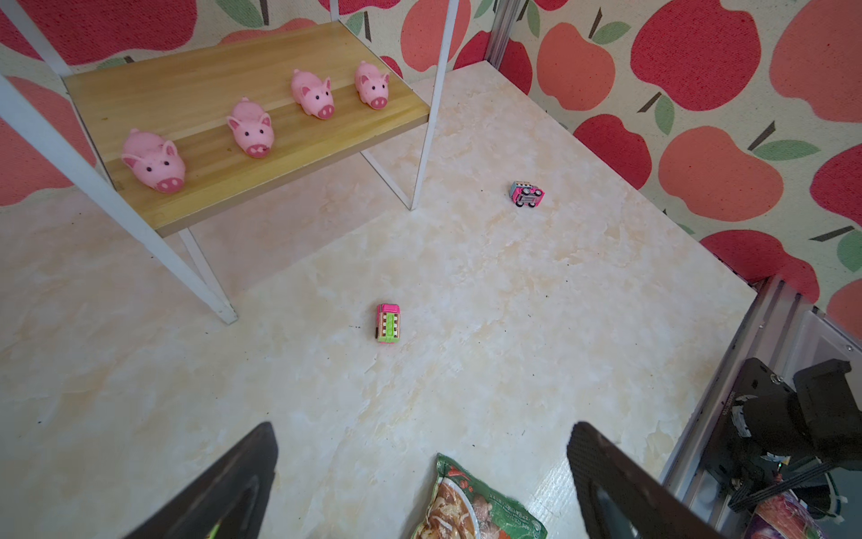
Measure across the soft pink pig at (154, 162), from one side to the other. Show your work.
Physical size ≈ 3.5 cm
Edge pixels: (144, 184), (165, 140)
Size in pixels = sqrt((165 - 144)^2 + (184 - 140)^2) = 49 px
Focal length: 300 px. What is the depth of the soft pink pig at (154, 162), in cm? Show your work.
Distance from the camera = focal length * physical size / size in pixels = 300 * 3.5 / 49 = 21.4 cm
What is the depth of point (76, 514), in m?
0.260
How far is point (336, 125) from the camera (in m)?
0.306
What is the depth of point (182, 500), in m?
0.064
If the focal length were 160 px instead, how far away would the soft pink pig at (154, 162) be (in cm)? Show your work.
Distance from the camera = focal length * physical size / size in pixels = 160 * 3.5 / 49 = 11.4 cm
